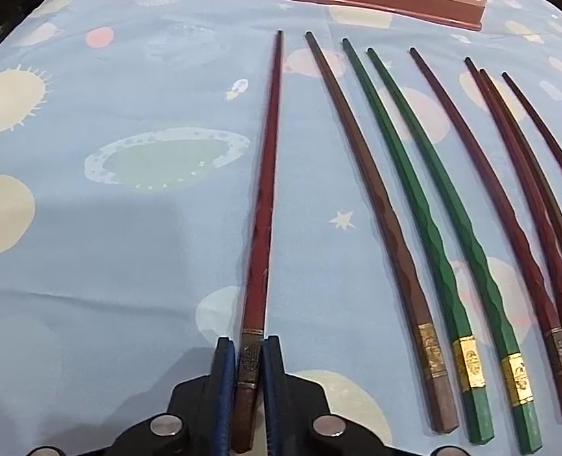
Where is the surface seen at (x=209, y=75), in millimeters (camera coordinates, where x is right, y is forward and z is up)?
(-39, 209, 85)

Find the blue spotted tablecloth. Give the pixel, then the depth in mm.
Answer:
(51,277), 133 mm

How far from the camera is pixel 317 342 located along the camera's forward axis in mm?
131

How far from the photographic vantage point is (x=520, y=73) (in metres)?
0.260

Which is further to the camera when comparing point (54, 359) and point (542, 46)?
point (542, 46)

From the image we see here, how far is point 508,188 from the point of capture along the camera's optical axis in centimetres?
18.4

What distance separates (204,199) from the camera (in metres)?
0.160

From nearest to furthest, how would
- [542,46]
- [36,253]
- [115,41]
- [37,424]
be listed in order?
1. [37,424]
2. [36,253]
3. [115,41]
4. [542,46]

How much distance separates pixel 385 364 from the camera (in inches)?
5.06

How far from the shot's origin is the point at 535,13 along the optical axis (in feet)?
1.247

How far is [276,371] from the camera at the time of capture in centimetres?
10.2

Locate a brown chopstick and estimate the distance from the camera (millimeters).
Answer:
[385, 214], 161 millimeters

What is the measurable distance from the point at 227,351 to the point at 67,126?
14.5cm

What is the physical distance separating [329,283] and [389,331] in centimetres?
2.8

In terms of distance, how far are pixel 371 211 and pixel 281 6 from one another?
0.193m

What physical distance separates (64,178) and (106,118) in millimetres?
42

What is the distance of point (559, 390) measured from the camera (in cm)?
12.4

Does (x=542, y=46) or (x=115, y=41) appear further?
(x=542, y=46)

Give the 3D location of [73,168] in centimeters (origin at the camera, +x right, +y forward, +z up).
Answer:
(-9.4, 16.4, 2.8)
